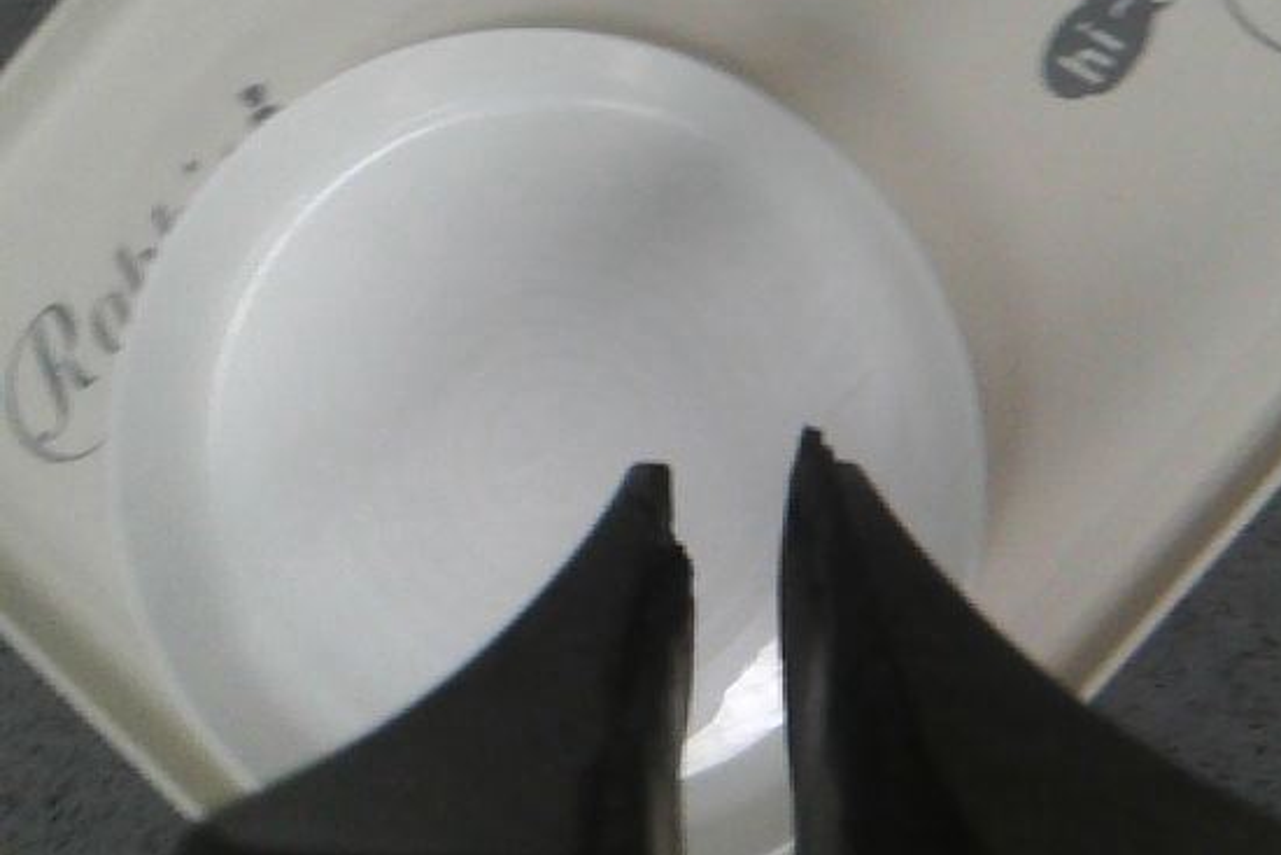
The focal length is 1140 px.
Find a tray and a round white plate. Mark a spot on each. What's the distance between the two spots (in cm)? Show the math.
Tray: pixel (1189, 224), depth ≈ 24.4 cm
Round white plate: pixel (520, 264), depth ≈ 25.6 cm
Difference in the image plane ≈ 14.5 cm
Depth difference = 25.6 - 24.4 = 1.2 cm
Total distance = √(difference in the image plane² + depth difference²) = √(14.5² + 1.2²) = 14.5 cm
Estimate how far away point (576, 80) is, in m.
0.245
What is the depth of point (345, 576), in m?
0.255
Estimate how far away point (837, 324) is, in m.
0.245
